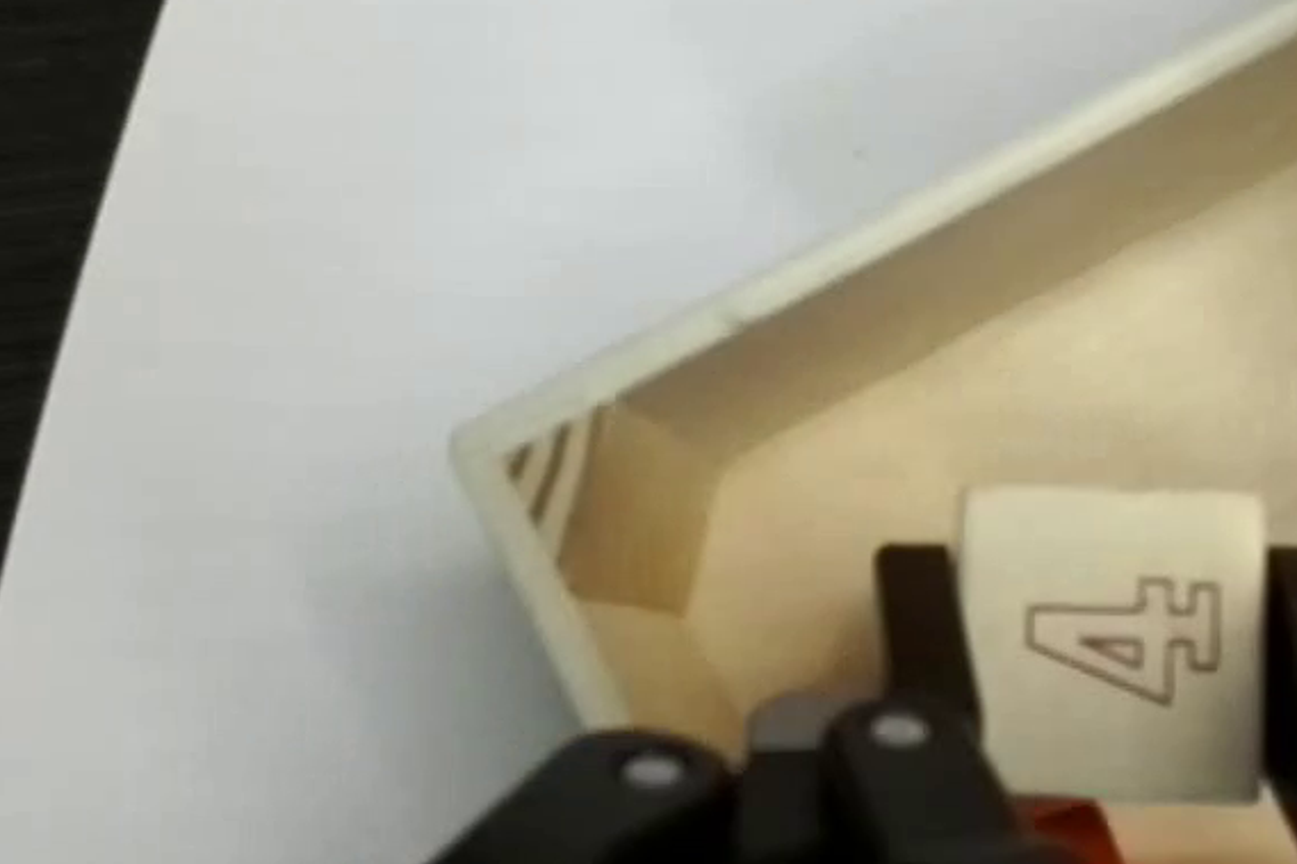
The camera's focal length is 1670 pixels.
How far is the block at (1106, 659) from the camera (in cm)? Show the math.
Physical size ~ 3.0 cm
Opposite edges: (1103, 801), (1110, 488)
Apparent size = sqrt((1110 - 1103)**2 + (801 - 488)**2) = 313 px
Distance from the camera = focal length * physical size / apparent size = 1670 * 3.0 / 313 = 16.0 cm
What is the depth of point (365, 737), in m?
0.23
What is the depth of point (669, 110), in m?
0.24
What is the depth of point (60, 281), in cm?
104.8
